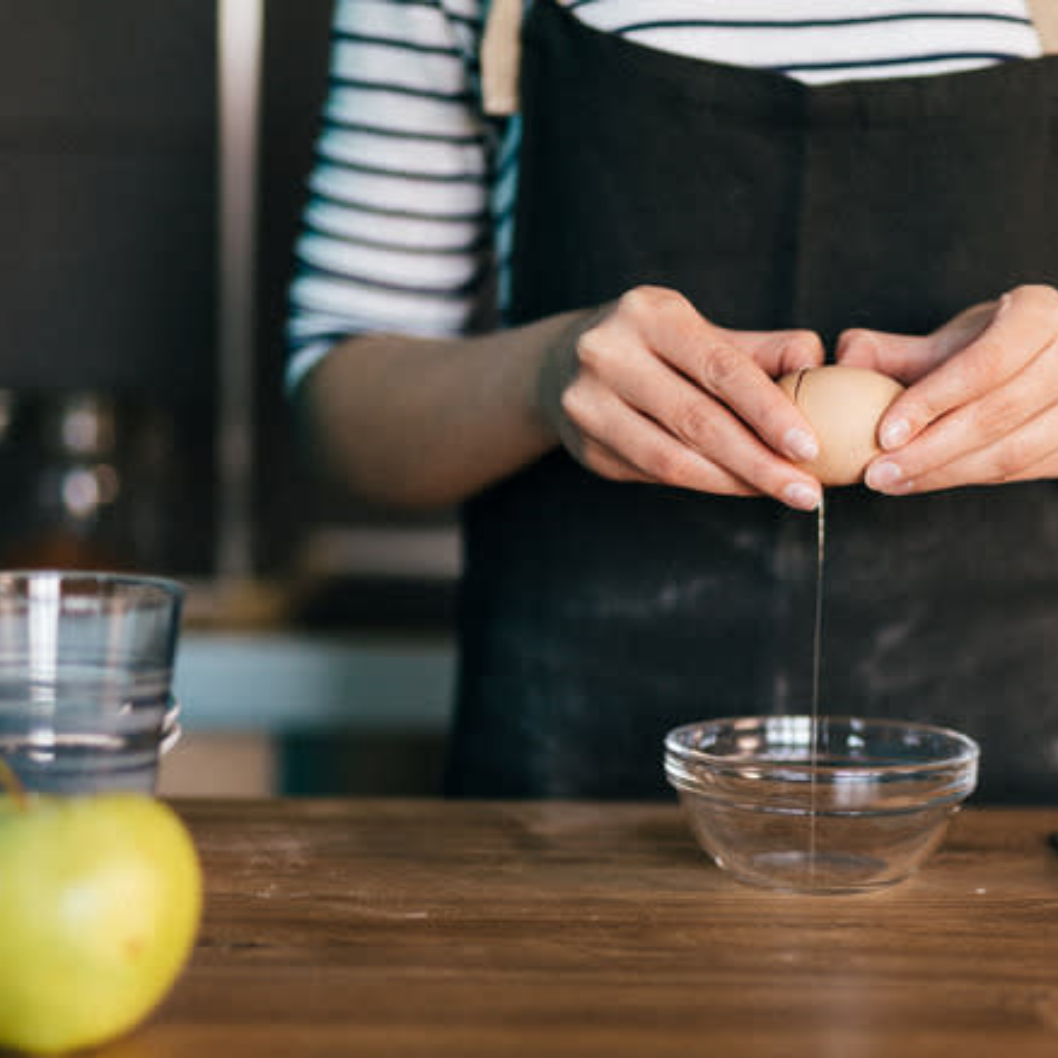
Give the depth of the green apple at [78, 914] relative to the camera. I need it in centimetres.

Roughly 75.6 cm

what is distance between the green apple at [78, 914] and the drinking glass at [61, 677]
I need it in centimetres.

Roughly 9.7 cm

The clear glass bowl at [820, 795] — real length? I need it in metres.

Roughly 0.112 m

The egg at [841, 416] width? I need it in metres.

Roughly 0.047 m

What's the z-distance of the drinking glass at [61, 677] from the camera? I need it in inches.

Roughly 32.3 in

